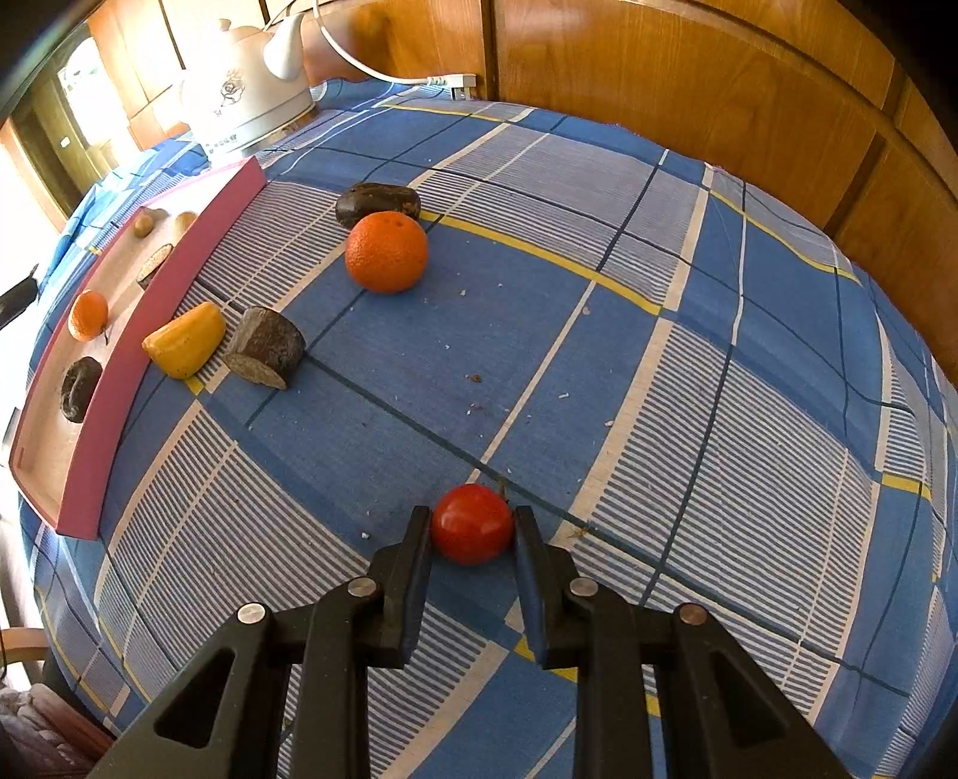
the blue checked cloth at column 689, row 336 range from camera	15 cm
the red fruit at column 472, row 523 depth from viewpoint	11 cm
